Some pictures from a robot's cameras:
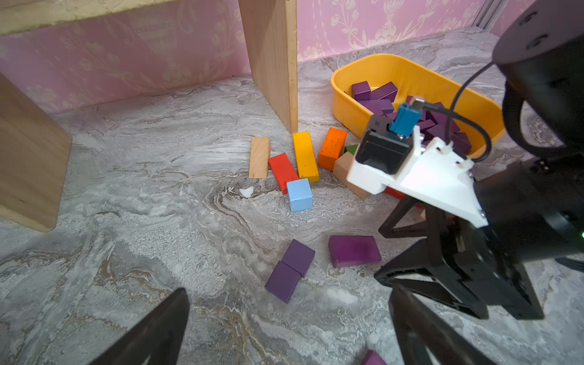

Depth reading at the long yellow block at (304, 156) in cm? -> 32.3 centimeters.
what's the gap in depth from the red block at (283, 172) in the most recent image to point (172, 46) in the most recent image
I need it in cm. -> 13.9 centimeters.
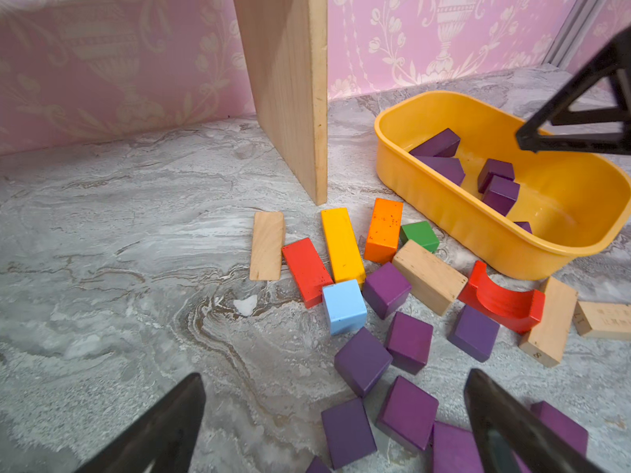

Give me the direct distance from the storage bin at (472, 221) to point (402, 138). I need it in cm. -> 16.7 centimeters.
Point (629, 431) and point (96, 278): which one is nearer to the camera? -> Point (629, 431).
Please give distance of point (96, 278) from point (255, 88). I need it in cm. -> 27.6 centimeters.
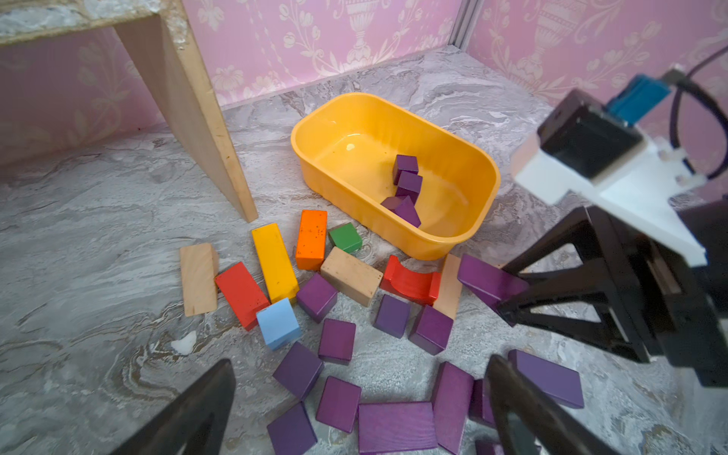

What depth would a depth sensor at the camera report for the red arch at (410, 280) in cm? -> 28.1 centimeters.
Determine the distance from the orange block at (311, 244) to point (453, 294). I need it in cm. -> 16.0 centimeters.
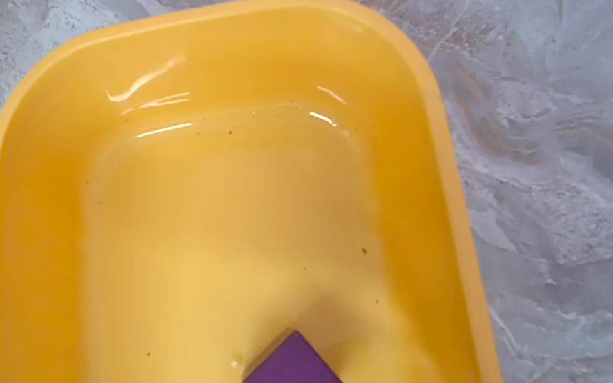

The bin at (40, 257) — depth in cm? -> 16.8 centimeters.
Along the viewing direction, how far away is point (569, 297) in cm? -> 22.1 centimeters.
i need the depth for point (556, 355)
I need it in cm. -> 21.4 centimeters.
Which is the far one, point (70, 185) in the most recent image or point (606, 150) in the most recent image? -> Point (606, 150) in the most recent image.
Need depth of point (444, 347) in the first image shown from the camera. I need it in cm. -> 6.3 centimeters.
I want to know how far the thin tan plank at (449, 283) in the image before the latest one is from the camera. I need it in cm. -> 28.1 centimeters.
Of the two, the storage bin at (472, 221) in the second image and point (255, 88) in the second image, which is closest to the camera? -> The storage bin at (472, 221) in the second image.
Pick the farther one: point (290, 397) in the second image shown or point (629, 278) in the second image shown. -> Point (629, 278) in the second image shown.
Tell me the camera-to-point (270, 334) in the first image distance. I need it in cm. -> 21.1 centimeters.
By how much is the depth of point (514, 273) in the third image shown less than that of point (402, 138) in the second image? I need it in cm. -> 14.1 centimeters.
